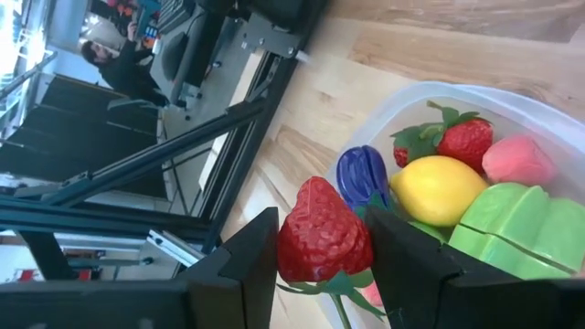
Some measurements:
<question>Which direction, left or right, should a viewer glance to move from the red strawberry located at [324, 243] over to the lemon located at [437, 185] in this picture?</question>
<answer>Right.</answer>
<question>In the camera's image, would moving the lemon straight to the left head it toward the red strawberry located at [324, 243]?</question>
<answer>Yes.</answer>
<question>Of the lemon and the red strawberry located at [324, 243], is the red strawberry located at [324, 243] the one that isn't nearer the camera?</question>
<answer>No.</answer>
<question>Which of the red strawberry located at [324, 243] or the lemon has the larger y coordinate if y increases downward in the image?</question>
<answer>The red strawberry.</answer>
